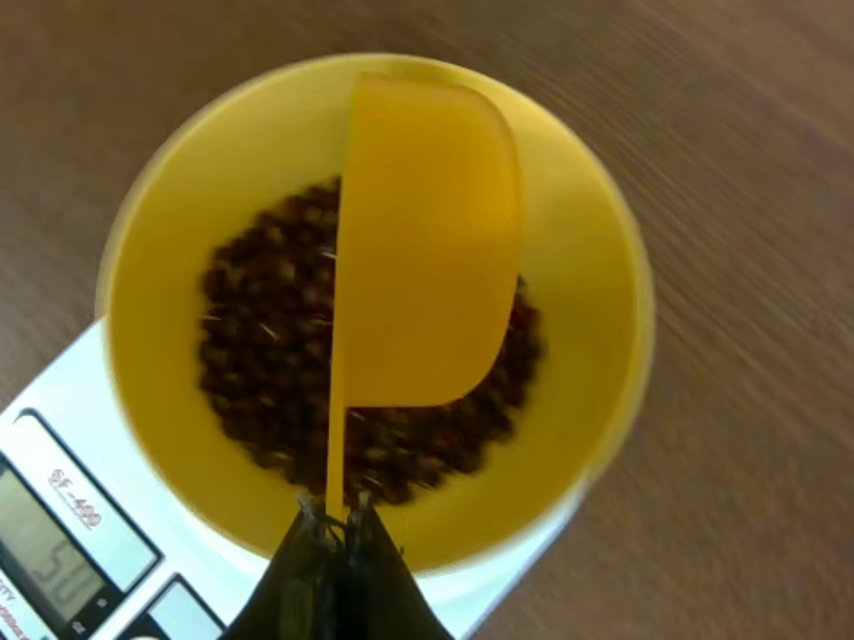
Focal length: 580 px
To aim the arm at the bowl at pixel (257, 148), jog it 24 millimetres to the left and 48 millimetres up.
From the current fingertip position, the display at pixel (52, 560) is reached by moving 92 millimetres to the left, 72 millimetres down and 59 millimetres forward.
The Euclidean distance from the gripper fingertips to the yellow scoop at pixel (415, 150) is 71 millimetres.
Projected onto the approach axis, the distance from the fingertips to the bowl comes to 87 millimetres.
